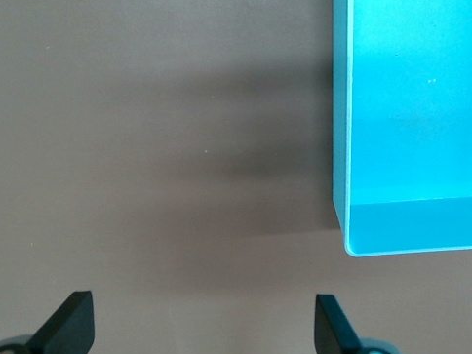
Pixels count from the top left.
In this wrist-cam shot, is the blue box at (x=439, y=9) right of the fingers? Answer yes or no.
yes
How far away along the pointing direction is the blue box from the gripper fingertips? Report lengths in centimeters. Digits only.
26.4
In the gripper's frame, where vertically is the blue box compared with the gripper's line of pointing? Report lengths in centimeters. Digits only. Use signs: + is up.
+20.1
